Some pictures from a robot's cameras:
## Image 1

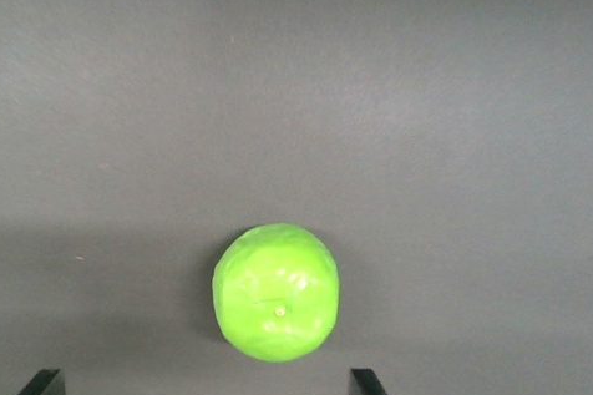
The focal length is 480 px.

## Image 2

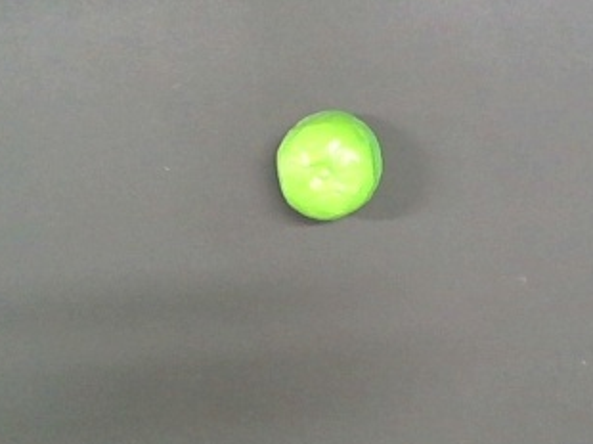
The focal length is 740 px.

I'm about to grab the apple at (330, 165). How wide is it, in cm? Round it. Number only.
7
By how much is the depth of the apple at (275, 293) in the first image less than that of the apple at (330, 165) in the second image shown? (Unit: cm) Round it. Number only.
26
